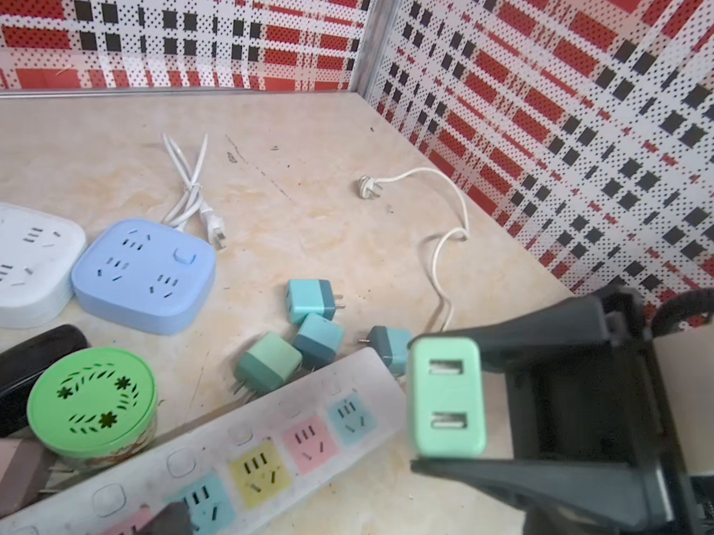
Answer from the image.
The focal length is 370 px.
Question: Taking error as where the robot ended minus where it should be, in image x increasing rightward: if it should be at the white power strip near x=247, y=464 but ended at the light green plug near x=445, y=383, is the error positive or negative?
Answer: positive

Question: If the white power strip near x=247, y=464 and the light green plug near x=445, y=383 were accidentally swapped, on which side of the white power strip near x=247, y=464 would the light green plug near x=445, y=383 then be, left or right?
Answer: left

